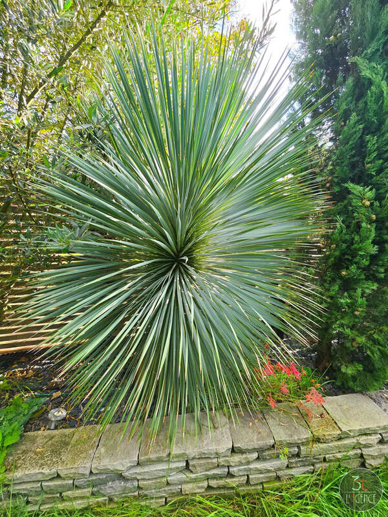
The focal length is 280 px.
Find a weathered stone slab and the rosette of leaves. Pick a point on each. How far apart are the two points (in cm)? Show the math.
Weathered stone slab: at (338, 445), depth ≈ 94.3 cm
Rosette of leaves: at (182, 233), depth ≈ 91.3 cm
Difference across the image ≈ 89.2 cm
Depth difference = 94.3 - 91.3 = 3.0 cm
Total distance = sqrt(difference across the image^2 + depth difference^2) = sqrt(89.2^2 + 3.0^2) = 89.3 cm
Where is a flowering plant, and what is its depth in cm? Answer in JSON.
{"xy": [289, 384], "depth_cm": 105.5}
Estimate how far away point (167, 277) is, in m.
0.90
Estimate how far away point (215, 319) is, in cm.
82.4
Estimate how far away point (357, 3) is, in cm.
110.1
